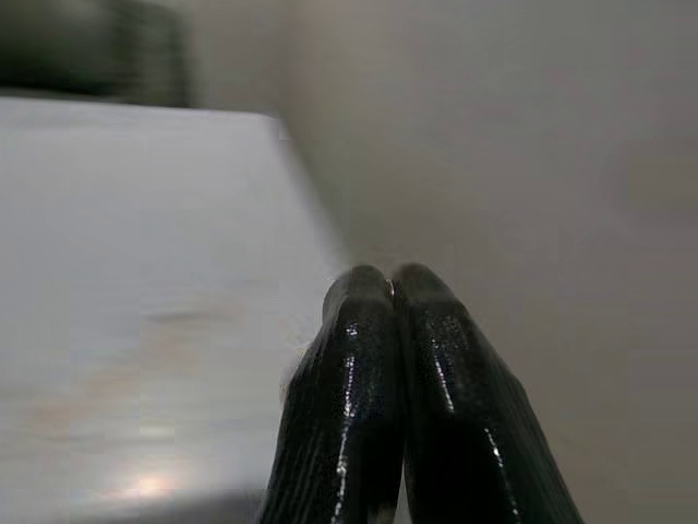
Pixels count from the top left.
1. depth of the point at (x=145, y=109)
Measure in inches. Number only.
33.1
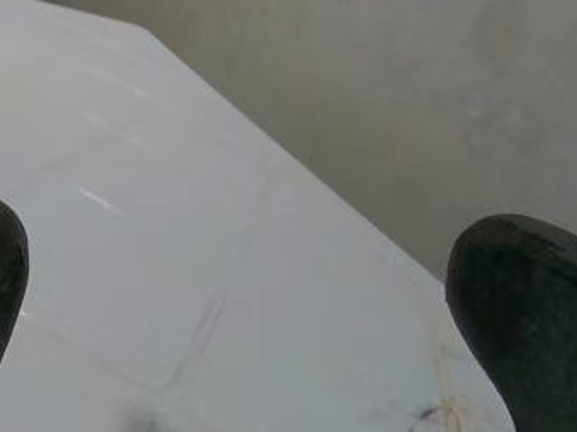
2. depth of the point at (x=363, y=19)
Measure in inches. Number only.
30.0
